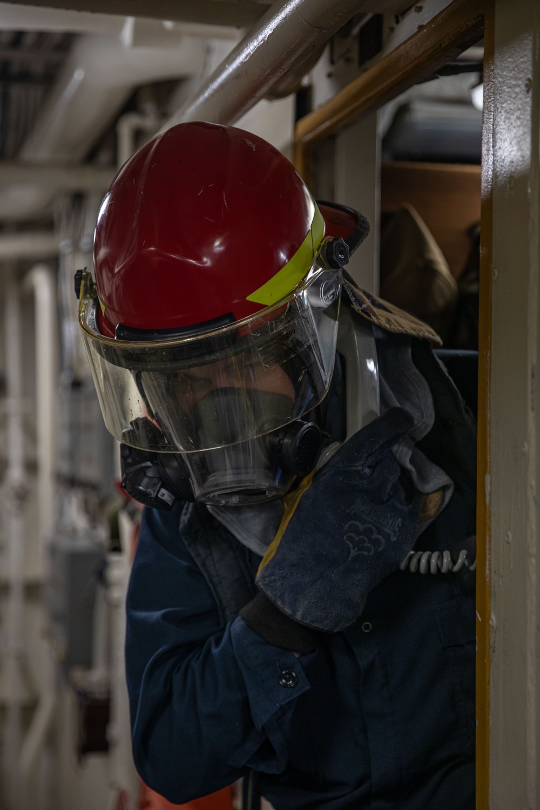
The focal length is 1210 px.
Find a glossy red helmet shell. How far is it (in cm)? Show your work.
Location: (196, 228)
Edges: (100, 309), (283, 157)
Size in pixels = sqrt((283 - 100)**2 + (309 - 157)**2) = 238 px
True size ~ 24.5 cm
Depth = focal length * true size / size in pixels = 1210 * 24.5 / 238 = 124.6 cm
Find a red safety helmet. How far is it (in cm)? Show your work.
Location: (210, 291)
Edges: (186, 452), (237, 129)
Size in pixels = sqrt((237 - 186)**2 + (452 - 129)**2) = 327 px
True size ~ 33.7 cm
Depth = focal length * true size / size in pixels = 1210 * 33.7 / 327 = 124.7 cm
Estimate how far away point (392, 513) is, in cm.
124.1
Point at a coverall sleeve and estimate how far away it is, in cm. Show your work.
Location: (198, 676)
Edges: (145, 508), (230, 783)
Size in pixels = sqrt((230 - 145)**2 + (783 - 508)**2) = 288 px
True size ~ 30.9 cm
Depth = focal length * true size / size in pixels = 1210 * 30.9 / 288 = 129.8 cm
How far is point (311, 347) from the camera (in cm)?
126.2
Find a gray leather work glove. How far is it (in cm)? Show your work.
Location: (337, 539)
Edges: (274, 644), (408, 413)
Size in pixels = sqrt((408 - 274)**2 + (644 - 413)**2) = 267 px
True size ~ 27.3 cm
Depth = focal length * true size / size in pixels = 1210 * 27.3 / 267 = 123.7 cm
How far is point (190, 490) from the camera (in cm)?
131.1
